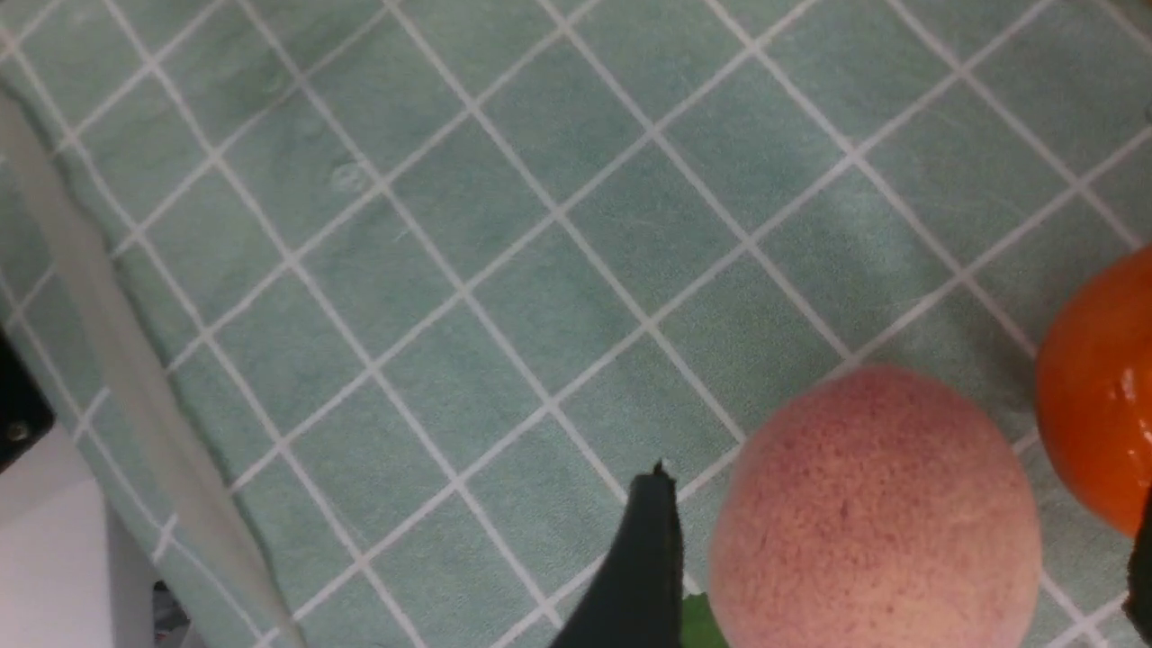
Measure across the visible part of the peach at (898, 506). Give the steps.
True span ≈ 7.1 cm
Edges: (723, 506), (1035, 506)
Span in pixels = 1035 - 723 = 312 px
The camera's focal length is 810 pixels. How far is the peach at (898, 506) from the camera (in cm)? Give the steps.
Depth = focal length * true span / span in pixels = 810 * 7.1 / 312 = 18.4 cm
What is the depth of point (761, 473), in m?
0.20
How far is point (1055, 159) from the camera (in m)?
0.25
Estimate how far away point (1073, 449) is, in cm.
20.0
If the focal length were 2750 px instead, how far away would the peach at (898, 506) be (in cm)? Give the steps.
Depth = focal length * true span / span in pixels = 2750 * 7.1 / 312 = 62.6 cm
